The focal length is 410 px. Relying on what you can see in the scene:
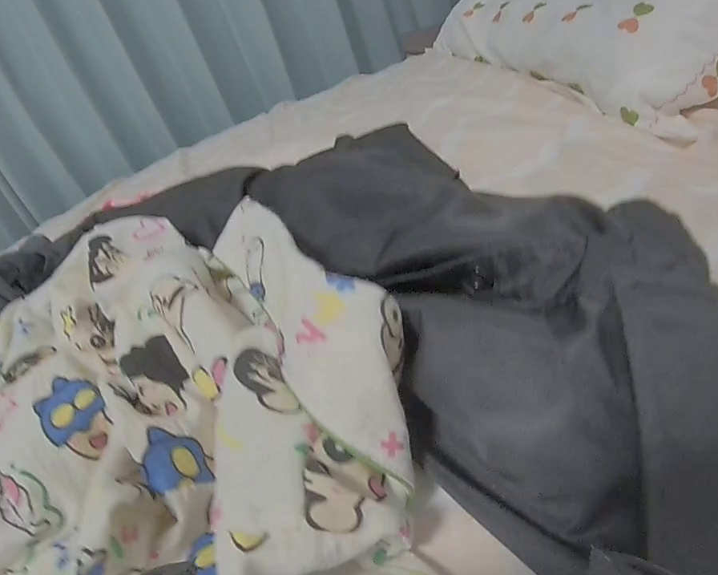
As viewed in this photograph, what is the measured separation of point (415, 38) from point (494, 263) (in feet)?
4.284

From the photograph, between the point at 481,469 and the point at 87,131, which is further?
the point at 87,131

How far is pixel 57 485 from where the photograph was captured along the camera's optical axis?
0.546ft

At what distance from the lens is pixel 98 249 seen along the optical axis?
25.1cm

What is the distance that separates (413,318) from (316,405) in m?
0.047

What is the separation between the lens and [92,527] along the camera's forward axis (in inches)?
4.85

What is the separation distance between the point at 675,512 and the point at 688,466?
0.040ft

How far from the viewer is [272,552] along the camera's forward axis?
9.9 centimetres

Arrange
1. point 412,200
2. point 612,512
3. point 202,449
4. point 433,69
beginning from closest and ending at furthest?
1. point 612,512
2. point 202,449
3. point 412,200
4. point 433,69

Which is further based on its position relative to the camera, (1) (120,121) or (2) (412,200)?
(1) (120,121)

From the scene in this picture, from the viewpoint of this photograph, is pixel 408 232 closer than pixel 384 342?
No

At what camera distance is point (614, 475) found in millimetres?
93

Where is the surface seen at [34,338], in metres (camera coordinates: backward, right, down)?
(-0.237, -0.218, 0.026)

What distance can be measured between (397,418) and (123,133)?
1395 millimetres

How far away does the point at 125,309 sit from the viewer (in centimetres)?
22.5

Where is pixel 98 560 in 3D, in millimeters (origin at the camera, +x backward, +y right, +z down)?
(-116, -97, 94)

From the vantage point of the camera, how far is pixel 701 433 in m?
0.081

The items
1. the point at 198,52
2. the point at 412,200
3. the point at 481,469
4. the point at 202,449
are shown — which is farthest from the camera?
the point at 198,52

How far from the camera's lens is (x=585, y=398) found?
10.3 centimetres

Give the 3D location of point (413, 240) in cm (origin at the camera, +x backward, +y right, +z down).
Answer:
(-18.1, 2.4, -2.1)

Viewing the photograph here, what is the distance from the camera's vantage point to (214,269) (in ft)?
0.738

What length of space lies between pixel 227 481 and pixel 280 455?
0.020 m

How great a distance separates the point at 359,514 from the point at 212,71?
1.332 meters
